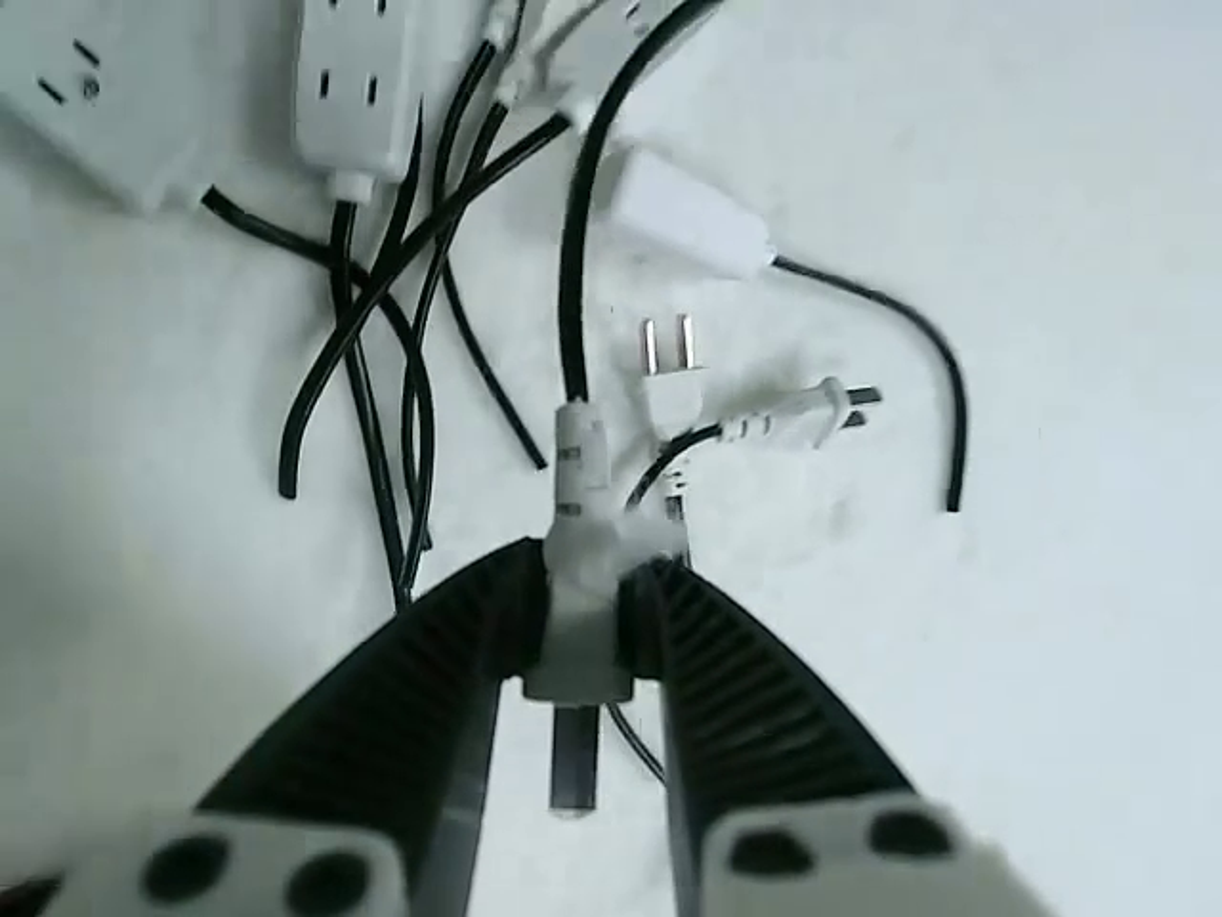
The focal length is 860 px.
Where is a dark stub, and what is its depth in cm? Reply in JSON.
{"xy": [569, 763], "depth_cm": 13.3}
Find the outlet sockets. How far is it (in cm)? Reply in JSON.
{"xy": [365, 75], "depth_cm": 22.0}
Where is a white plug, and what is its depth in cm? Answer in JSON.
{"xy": [581, 574], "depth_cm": 13.2}
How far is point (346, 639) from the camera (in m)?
0.237
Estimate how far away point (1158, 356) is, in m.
0.321
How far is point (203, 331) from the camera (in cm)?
22.6
